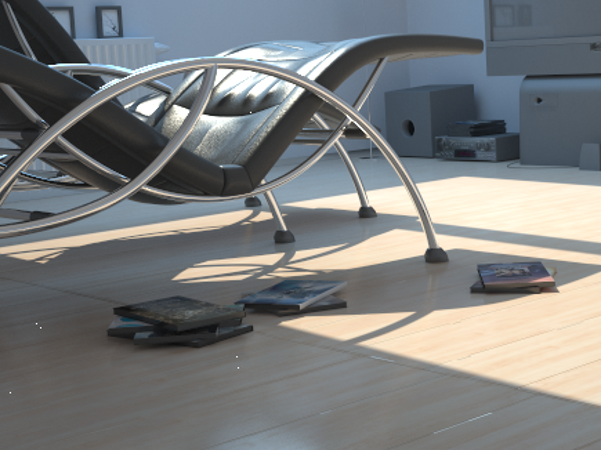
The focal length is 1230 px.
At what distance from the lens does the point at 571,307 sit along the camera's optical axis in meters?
3.05

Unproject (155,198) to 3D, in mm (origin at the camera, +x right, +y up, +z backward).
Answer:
(-404, 77, -3482)

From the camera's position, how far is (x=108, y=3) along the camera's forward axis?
262 inches

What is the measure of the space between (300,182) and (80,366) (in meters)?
3.70

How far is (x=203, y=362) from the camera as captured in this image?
2.74 m

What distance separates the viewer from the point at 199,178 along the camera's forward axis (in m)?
3.29

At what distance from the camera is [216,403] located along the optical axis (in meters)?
2.41

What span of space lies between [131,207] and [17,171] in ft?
9.30

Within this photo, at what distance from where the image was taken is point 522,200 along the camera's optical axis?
5171 mm

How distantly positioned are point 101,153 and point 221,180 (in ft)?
1.05

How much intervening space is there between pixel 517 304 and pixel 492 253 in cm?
80

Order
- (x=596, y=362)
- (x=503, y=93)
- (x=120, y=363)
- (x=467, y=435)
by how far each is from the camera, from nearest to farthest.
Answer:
(x=467, y=435)
(x=596, y=362)
(x=120, y=363)
(x=503, y=93)

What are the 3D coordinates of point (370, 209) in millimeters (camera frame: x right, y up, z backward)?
(285, 64, -4929)

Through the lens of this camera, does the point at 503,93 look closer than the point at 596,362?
No

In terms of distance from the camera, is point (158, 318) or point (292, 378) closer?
point (292, 378)

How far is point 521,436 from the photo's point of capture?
2077mm

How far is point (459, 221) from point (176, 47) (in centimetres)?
280

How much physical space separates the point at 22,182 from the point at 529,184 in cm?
265

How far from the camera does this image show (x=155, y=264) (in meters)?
4.10

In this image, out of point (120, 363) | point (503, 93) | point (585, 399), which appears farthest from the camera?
point (503, 93)

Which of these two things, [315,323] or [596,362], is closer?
[596,362]

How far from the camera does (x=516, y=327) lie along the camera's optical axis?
9.41ft

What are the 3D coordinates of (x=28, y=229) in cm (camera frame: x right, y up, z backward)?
(-63, -1, -293)
